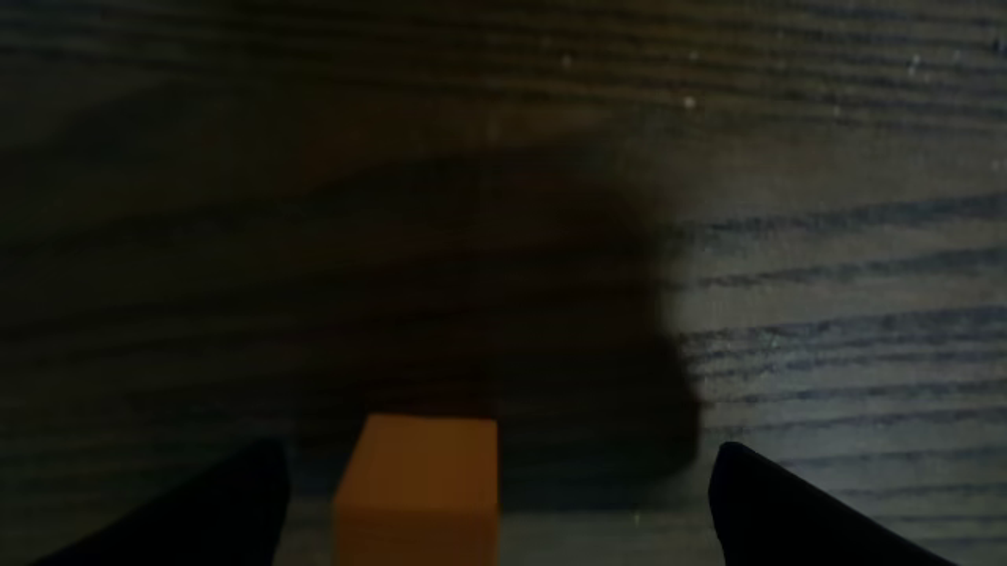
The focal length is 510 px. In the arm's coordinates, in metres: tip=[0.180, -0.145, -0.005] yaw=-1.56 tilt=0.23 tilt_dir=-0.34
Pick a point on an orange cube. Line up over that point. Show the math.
Orange cube: at (419, 488)
Going straight down, the gripper lands at: (493, 472)
Offset right in the image ≈ -0.013 m
Offset up in the image ≈ 0.004 m
Image right, in the arm's axes = (cos(yaw), sin(yaw)) = (cos(-1.56), sin(-1.56)) = (0.011, -1.000)
Image up, in the arm's axes = (-sin(yaw), cos(yaw)) = (1.000, 0.011)
Move = offset right × image right + offset up × image up = -0.013 × (0.011, -1.000) + 0.004 × (1.000, 0.011) = (0.004, 0.013) m
New position = tip + move = (0.180, -0.145) + (0.004, 0.013) = (0.184, -0.132) m
Length of the move = √(0.004² + 0.013²) = 0.014 m
Lined up already (within 0.02 m)? 0.014 < 0.02, so yes
